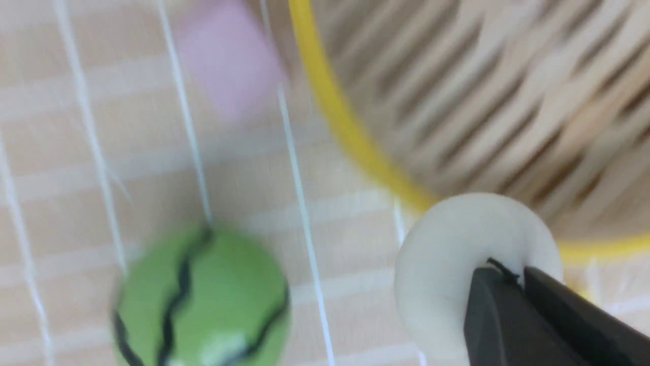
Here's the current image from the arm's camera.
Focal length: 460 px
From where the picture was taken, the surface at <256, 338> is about 0.182 metres away.
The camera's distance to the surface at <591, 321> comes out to 0.082 metres.
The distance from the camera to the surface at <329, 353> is 0.247 metres.
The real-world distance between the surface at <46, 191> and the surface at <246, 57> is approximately 0.131 metres.
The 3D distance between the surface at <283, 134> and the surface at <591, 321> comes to 0.176 metres.
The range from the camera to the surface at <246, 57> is 0.194 metres.
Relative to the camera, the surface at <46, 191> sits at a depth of 0.237 metres.
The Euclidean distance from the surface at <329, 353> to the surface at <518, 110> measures 0.155 metres.
